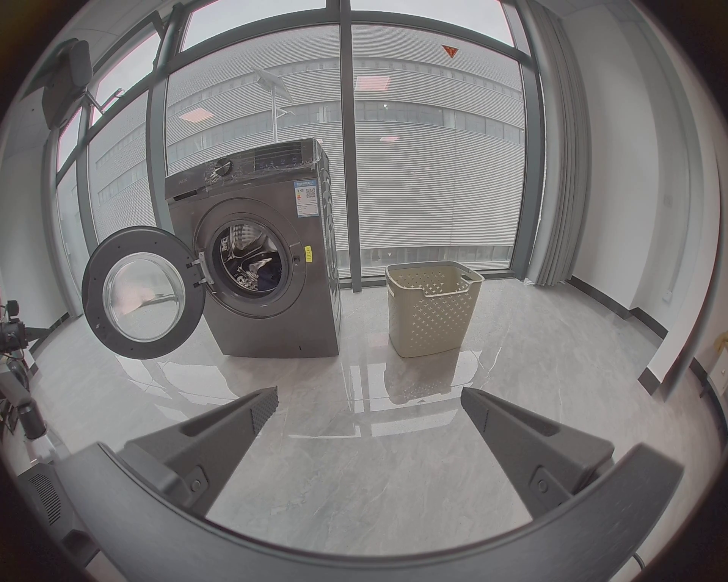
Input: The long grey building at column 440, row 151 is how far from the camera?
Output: 113.3 cm
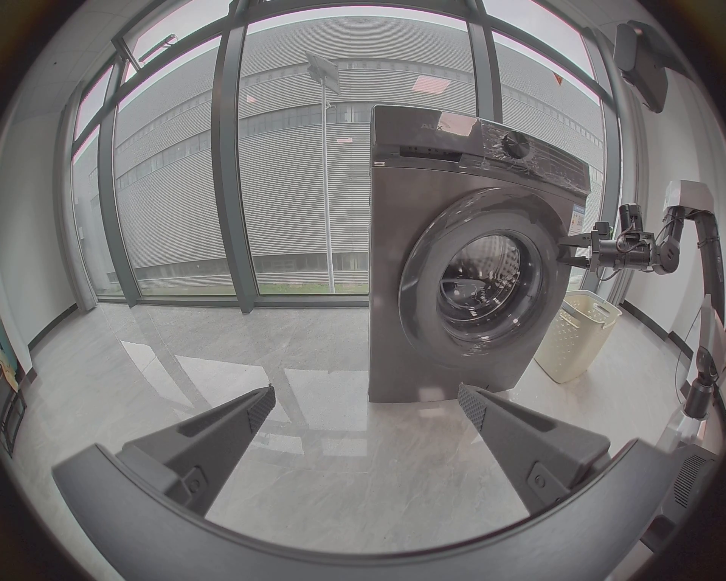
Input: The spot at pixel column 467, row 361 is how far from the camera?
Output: 53.6 cm
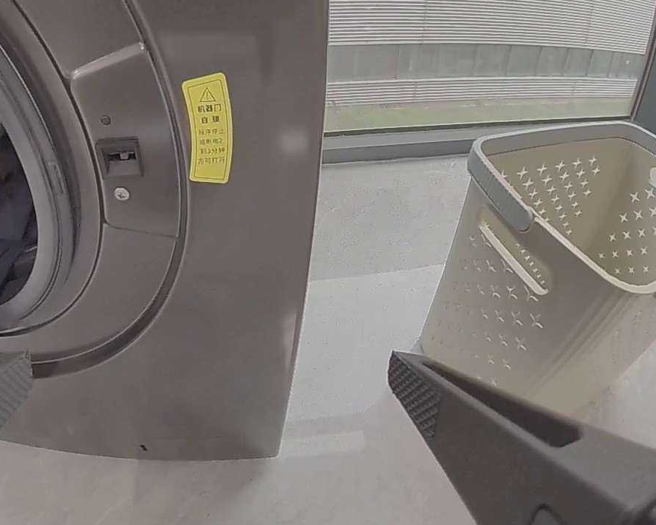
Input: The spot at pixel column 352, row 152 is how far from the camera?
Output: 106.2 cm
